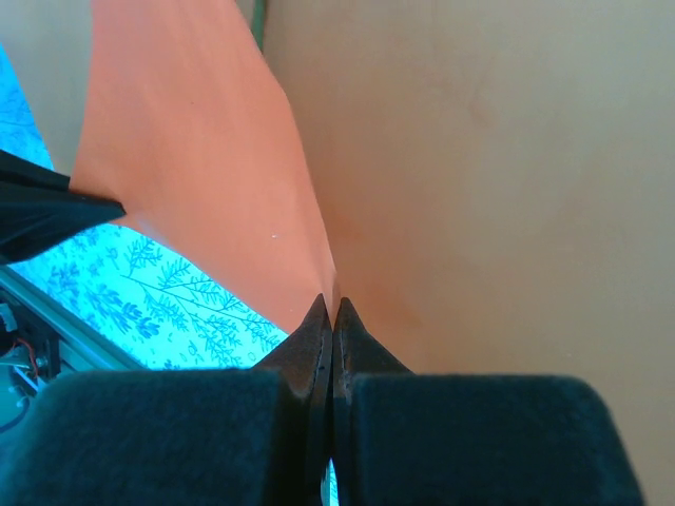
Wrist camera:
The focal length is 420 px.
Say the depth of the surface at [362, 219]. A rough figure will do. 8 inches
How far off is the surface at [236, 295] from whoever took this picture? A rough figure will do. 10 inches
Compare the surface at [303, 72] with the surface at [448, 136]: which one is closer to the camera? the surface at [448, 136]
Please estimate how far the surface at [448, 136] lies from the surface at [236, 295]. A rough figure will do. 6 inches
